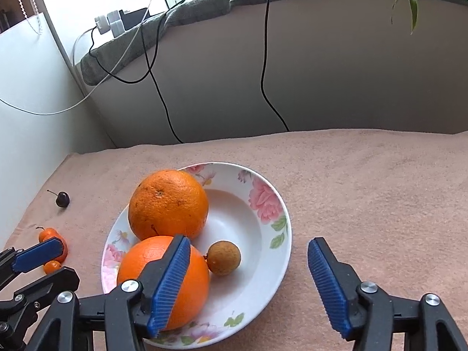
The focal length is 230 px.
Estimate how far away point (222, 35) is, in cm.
33.4
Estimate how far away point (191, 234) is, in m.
0.188
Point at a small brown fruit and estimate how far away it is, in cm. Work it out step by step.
Pixel: (223, 257)
Opposite edges: (216, 241), (230, 273)
Apparent span = sqrt((230 - 216)^2 + (273 - 241)^2) = 35 px
Real span: about 2.6 cm
Depth = focal length * real span / apparent span = 230 * 2.6 / 35 = 17.1 cm
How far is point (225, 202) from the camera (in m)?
0.223
